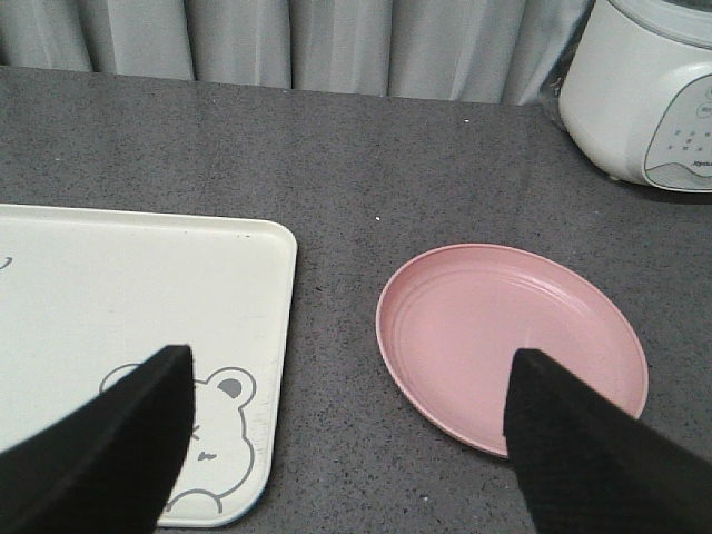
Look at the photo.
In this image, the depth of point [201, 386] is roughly 382 mm.
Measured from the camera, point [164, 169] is 577 mm away.
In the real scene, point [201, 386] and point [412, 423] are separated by 147 mm, point to point.
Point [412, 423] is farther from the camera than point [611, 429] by 294 mm.
